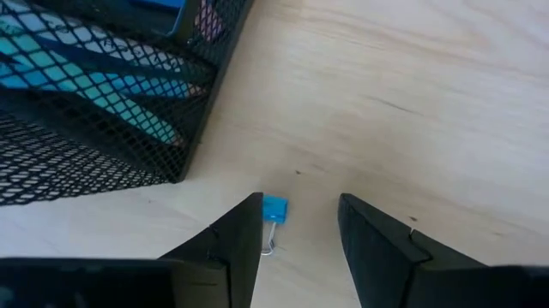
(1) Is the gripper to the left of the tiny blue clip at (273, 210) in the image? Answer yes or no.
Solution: no
